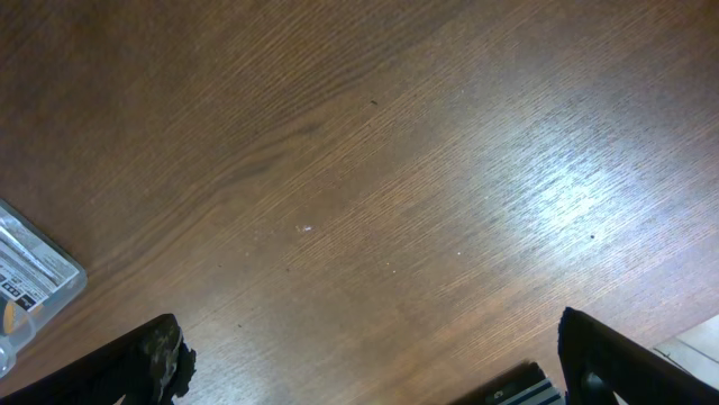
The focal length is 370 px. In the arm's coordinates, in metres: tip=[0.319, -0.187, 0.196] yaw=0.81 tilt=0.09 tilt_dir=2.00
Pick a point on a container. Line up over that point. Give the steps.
Container: pixel (43, 277)
Spot straight below the gripper: (348, 158)
Error right in the picture ≈ -0.237 m
Error up in the picture ≈ -0.085 m
Picture right, in the arm's axes = (cos(yaw), sin(yaw)) = (cos(0.81), sin(0.81)) = (0.689, 0.724)
Picture up, in the arm's axes = (-sin(yaw), cos(yaw)) = (-0.724, 0.689)
Move = error right × picture right + error up × picture up = -0.237 × (0.689, 0.724) + (-0.085) × (-0.724, 0.689) = (-0.102, -0.230) m
Goal = tip + move = (0.319, -0.187) + (-0.102, -0.230) = (0.217, -0.417) m
Length of the move = √((-0.102)² + (-0.230)²) = 0.252 m
Lined up already (within 0.02 m)? 0.252 ≥ 0.02, so no
